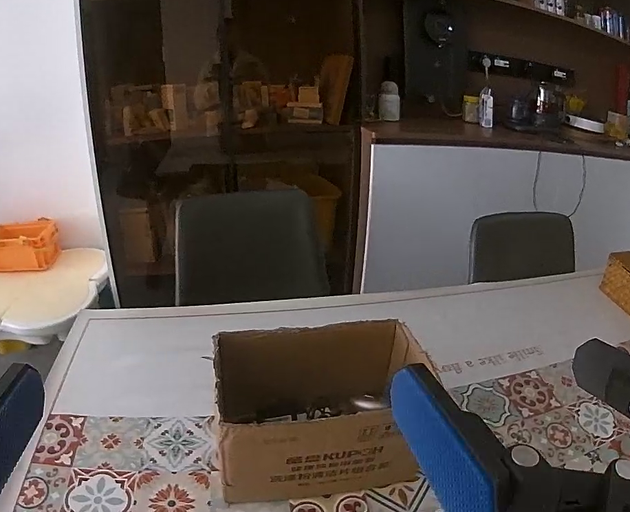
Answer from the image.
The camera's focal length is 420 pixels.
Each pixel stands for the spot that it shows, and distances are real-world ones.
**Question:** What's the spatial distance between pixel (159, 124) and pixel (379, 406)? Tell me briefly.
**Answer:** Estimated: 1.09 meters.

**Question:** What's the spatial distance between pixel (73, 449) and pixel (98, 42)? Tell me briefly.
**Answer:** Estimated: 1.13 meters.

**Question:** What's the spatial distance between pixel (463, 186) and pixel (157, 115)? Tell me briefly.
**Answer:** Estimated: 1.01 meters.

